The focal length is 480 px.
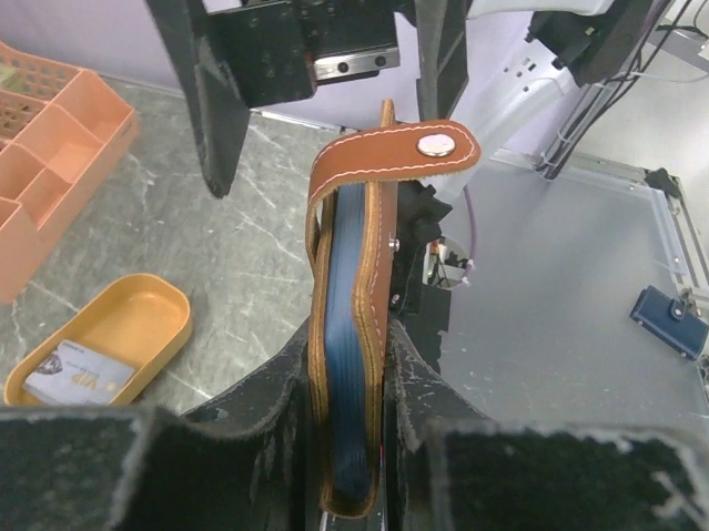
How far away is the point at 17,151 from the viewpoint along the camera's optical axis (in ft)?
1.923

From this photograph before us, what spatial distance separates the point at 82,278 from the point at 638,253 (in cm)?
83.0

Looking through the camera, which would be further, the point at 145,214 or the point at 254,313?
the point at 145,214

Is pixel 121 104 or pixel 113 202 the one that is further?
pixel 121 104

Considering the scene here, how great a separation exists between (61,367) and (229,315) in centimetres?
18.1

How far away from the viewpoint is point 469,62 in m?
0.745

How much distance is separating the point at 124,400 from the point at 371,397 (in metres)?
0.495

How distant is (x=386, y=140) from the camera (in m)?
0.121

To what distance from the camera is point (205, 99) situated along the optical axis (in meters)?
0.204

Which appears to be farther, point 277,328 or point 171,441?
point 277,328

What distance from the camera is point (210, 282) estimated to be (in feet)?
2.044

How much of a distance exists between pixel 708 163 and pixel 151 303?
3.931ft

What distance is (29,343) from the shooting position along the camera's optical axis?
54.4 cm

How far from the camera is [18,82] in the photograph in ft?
2.316

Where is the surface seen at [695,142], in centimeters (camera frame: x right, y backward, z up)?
(75.5, -101.5, 27.3)

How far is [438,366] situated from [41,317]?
472 millimetres

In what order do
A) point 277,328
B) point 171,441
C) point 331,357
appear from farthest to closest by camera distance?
point 277,328
point 331,357
point 171,441

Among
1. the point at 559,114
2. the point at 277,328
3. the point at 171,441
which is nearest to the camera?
the point at 171,441

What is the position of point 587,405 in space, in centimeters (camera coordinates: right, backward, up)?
(30.4, -60.4, -18.2)

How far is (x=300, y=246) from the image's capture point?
677 mm

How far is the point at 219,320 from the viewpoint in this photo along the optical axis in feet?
1.949

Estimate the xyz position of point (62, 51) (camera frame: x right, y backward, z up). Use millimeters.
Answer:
(-505, -851, 372)

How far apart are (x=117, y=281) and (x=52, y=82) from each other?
0.351m
